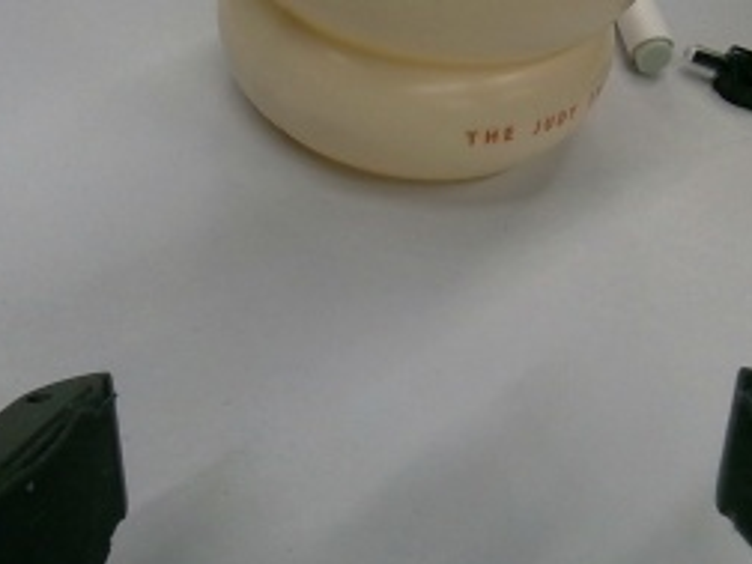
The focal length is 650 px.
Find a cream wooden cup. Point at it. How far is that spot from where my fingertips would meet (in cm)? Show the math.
Where the fingertips would meet: pixel (408, 401), depth ≈ 11.4 cm
Cream wooden cup: pixel (437, 91), depth ≈ 13.9 cm
Forward = object depth - fingertip depth = 13.9 - 11.4 = 2.5 cm
Right of the fingertips ≈ 0.9 cm
Down from the fingertips ≈ -6.5 cm
Total distance = sqrt(forward^2 + right^2 + down^2) = sqrt(2.5^2 + 0.9^2 + (-6.5)^2) = 7.0 cm
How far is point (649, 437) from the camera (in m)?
0.135
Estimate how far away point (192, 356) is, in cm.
13.5
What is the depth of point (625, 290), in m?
0.156
